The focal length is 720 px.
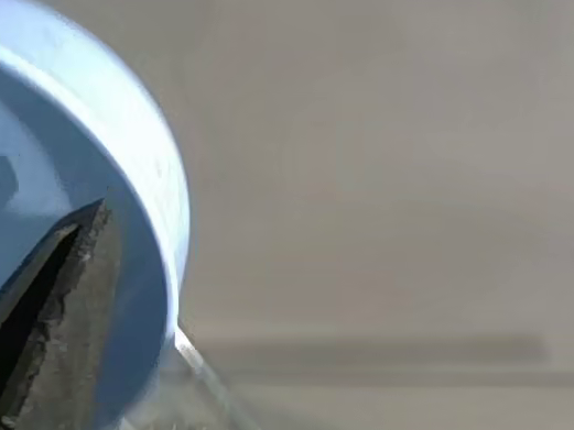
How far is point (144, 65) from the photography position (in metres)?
0.297

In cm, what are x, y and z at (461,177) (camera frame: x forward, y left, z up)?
(26.8, -6.4, 1.4)

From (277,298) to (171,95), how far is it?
131mm

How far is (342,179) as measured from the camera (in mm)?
297

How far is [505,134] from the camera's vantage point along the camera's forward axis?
24.4 cm

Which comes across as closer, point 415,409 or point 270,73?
point 270,73

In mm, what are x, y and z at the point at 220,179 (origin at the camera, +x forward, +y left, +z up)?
(331, 31, 16)

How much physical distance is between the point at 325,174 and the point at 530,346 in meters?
0.126

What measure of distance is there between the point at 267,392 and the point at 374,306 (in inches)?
5.71

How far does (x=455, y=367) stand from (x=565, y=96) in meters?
0.180

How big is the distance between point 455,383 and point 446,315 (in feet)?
0.191

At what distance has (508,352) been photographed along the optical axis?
333mm

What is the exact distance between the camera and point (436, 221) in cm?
29.0

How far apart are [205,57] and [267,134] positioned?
39mm

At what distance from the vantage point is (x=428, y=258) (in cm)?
31.0

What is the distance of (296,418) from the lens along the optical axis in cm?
47.5

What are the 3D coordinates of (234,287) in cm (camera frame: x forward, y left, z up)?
(39.5, 3.0, -4.0)

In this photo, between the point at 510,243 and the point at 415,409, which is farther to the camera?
the point at 415,409

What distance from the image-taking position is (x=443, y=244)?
29.9 cm

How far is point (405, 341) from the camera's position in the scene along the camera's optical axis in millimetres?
363
